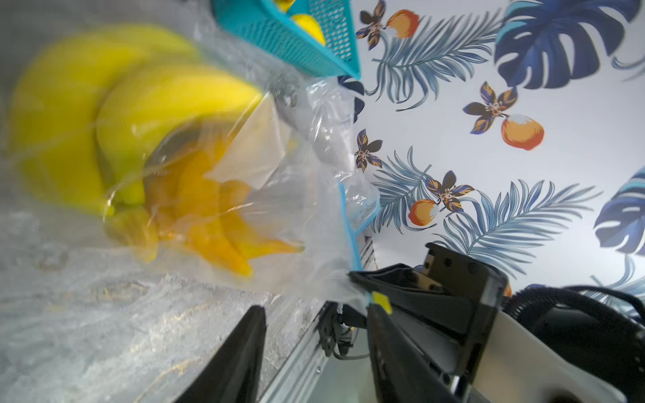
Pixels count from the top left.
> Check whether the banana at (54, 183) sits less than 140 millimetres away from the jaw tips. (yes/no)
no
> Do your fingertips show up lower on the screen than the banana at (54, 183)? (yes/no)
yes
